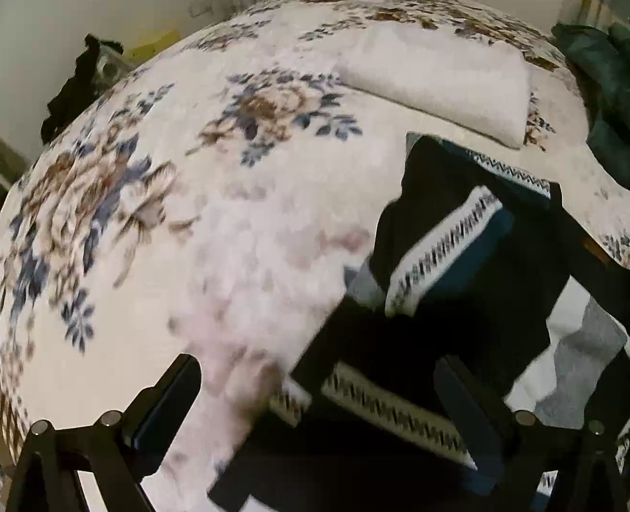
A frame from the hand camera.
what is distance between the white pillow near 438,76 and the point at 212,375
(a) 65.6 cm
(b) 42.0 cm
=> (b)
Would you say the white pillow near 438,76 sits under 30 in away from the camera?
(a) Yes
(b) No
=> (a)
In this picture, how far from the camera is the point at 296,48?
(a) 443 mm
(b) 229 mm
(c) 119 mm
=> (a)
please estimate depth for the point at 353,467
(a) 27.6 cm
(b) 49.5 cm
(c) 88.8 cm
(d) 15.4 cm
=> (d)
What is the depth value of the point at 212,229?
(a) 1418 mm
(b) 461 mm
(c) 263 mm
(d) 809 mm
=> (c)
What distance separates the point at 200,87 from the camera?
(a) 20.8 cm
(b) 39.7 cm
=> (b)
